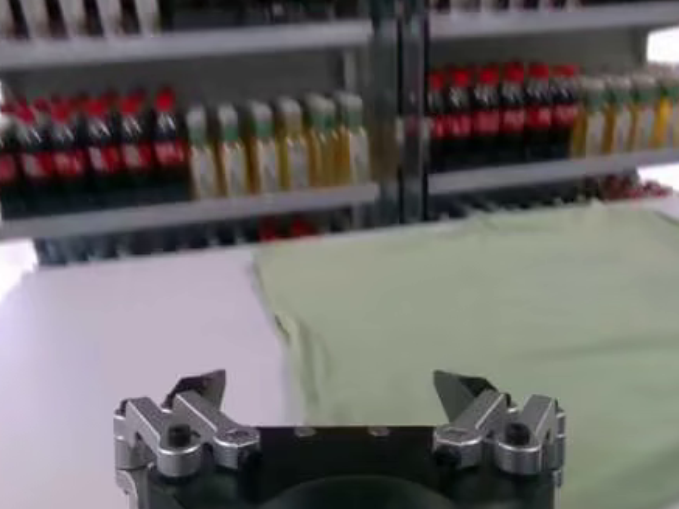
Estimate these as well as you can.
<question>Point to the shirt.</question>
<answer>x=549, y=312</answer>
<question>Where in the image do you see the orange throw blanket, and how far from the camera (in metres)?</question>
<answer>I can't find the orange throw blanket in this picture.</answer>
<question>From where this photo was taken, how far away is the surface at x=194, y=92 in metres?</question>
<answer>It's about 1.372m away.</answer>
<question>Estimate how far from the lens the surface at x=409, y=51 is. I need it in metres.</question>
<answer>Close to 1.063m.</answer>
